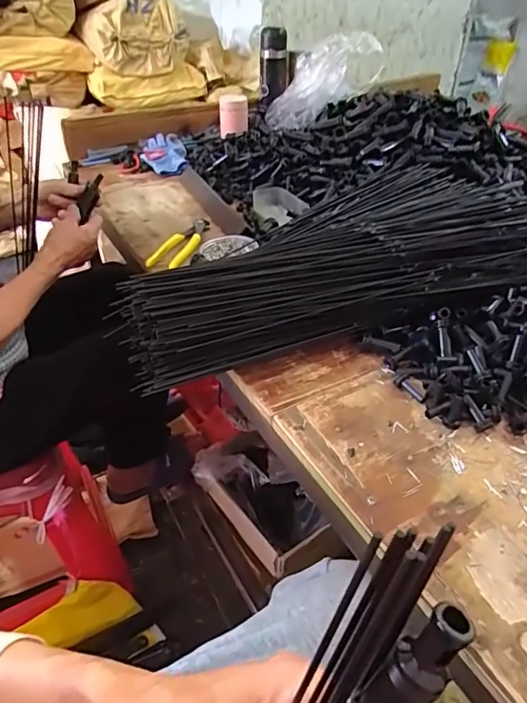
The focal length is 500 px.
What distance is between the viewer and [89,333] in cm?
85.1

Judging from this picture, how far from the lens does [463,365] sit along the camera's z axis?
53.5 cm

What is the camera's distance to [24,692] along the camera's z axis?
268 millimetres

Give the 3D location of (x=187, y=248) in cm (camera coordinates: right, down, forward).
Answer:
(-12.3, -16.7, 80.5)

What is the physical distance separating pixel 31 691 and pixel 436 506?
1.061ft

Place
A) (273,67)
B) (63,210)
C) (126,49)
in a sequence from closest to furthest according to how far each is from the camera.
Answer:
(63,210) → (273,67) → (126,49)

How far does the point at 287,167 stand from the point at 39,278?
48.7 cm

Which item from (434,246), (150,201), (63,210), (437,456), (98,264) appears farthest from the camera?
(98,264)

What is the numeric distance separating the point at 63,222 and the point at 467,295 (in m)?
0.626

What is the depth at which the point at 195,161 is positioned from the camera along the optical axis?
1058 millimetres

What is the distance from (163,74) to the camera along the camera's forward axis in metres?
2.030

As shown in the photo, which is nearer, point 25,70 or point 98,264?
point 98,264

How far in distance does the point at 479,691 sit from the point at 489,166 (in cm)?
79.0

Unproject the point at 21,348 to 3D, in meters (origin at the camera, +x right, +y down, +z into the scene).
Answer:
(-0.386, -0.004, 0.792)

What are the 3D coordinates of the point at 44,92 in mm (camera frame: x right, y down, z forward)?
(-868, -1027, 1967)

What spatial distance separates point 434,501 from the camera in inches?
17.08

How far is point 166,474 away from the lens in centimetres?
109.1

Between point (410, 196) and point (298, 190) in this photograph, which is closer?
point (410, 196)

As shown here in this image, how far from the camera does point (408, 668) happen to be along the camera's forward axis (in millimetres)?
166

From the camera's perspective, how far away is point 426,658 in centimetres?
16.1

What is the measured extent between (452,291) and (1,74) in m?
2.088

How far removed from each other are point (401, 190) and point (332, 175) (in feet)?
0.531

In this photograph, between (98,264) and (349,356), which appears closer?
(349,356)
